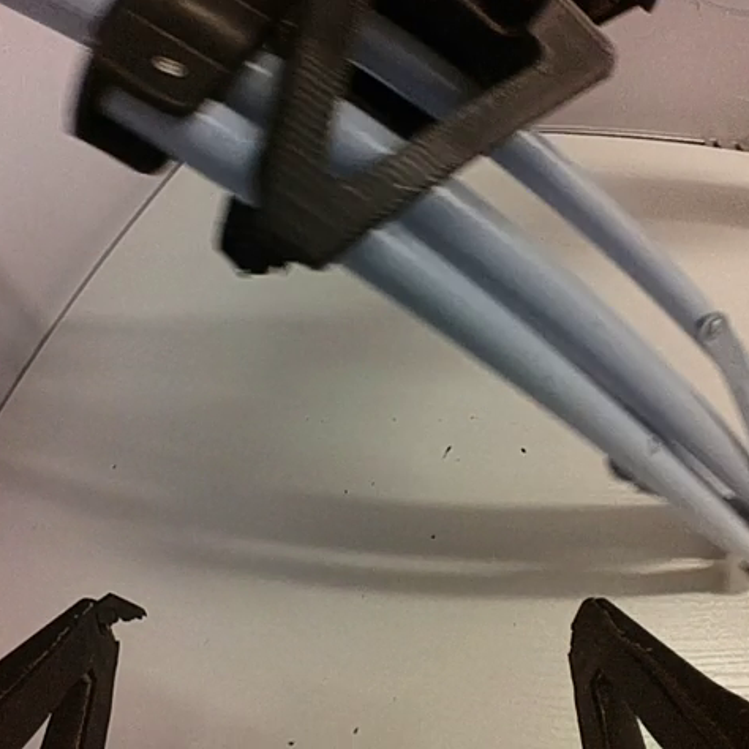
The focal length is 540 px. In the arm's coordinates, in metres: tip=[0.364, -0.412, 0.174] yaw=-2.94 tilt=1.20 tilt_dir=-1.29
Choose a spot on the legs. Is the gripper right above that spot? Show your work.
Legs: pixel (568, 354)
Going straight down, the gripper lands at: (421, 712)
Error right in the picture ≈ 0.058 m
Error up in the picture ≈ 0.065 m
Picture right, in the arm's axes = (cos(yaw), sin(yaw)) = (cos(-2.94), sin(-2.94)) = (-0.980, -0.200)
Picture up, in the arm's axes = (-sin(yaw), cos(yaw)) = (0.200, -0.980)
Move = error right × picture right + error up × picture up = 0.058 × (-0.980, -0.200) + 0.065 × (0.200, -0.980) = (-0.044, -0.075) m
Target = tip + move = (0.364, -0.412) + (-0.044, -0.075) = (0.320, -0.487) m
Distance to move = √((-0.044)² + (-0.075)²) = 0.087 m
Lined up (within 0.02 m)? 0.087 ≥ 0.02, so no
